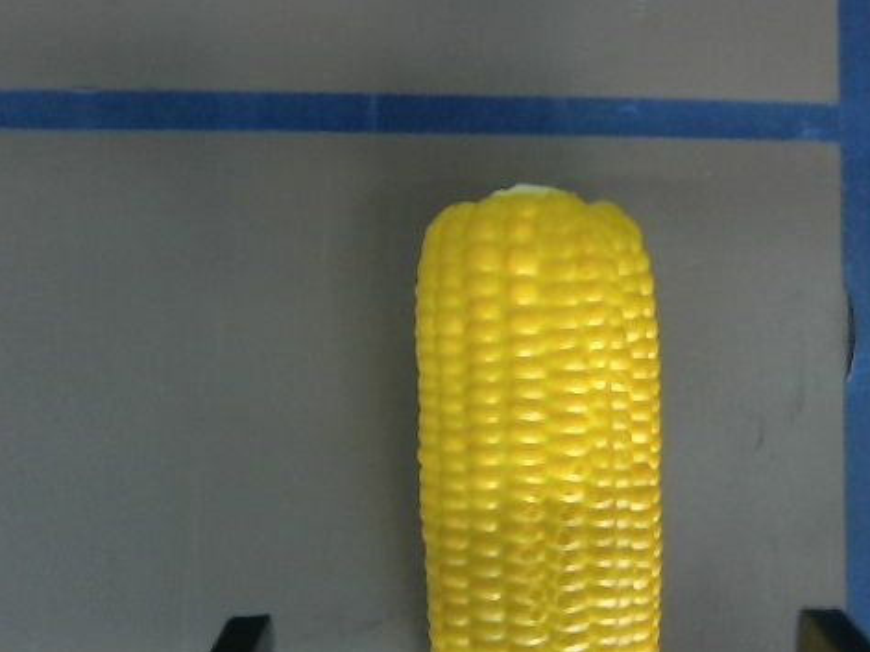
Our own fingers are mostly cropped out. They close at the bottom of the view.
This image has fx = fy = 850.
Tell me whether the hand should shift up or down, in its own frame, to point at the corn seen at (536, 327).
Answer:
Up
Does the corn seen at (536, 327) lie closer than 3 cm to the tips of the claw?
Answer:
No
